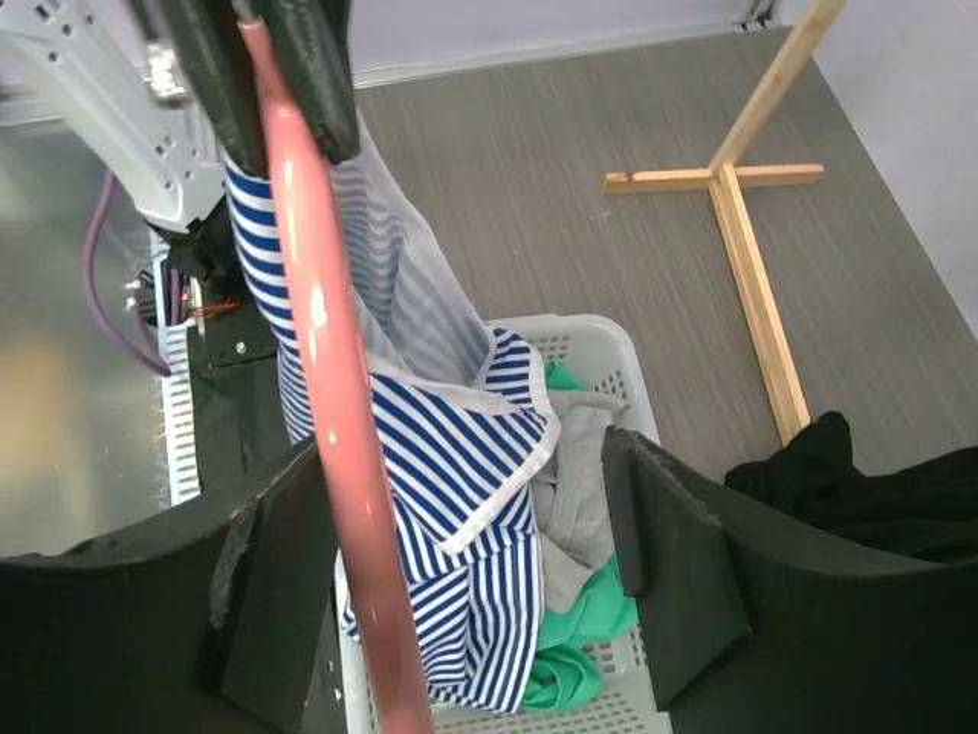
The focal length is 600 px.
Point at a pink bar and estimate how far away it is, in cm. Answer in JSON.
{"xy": [310, 233], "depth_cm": 11.6}
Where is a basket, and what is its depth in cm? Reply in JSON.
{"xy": [592, 344], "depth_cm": 54.5}
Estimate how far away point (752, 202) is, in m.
0.714
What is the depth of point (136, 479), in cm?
55.5
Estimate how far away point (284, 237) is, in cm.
11.7
